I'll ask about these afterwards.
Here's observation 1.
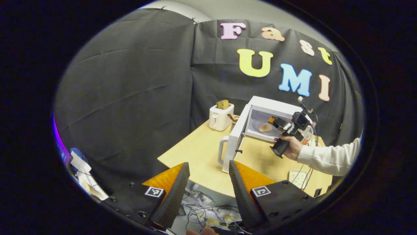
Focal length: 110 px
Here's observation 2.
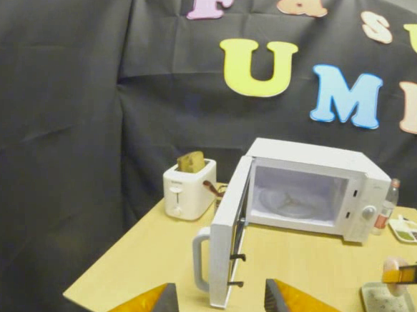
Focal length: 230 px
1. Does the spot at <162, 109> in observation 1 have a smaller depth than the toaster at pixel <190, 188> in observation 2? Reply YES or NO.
NO
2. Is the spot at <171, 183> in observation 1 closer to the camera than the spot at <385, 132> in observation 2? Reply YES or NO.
YES
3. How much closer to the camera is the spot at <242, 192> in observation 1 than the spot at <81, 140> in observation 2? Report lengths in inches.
31.3 inches
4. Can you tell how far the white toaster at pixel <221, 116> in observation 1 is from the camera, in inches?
approximately 29.4 inches
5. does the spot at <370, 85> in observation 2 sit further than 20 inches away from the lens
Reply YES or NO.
YES
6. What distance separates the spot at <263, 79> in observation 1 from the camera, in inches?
approximately 33.7 inches
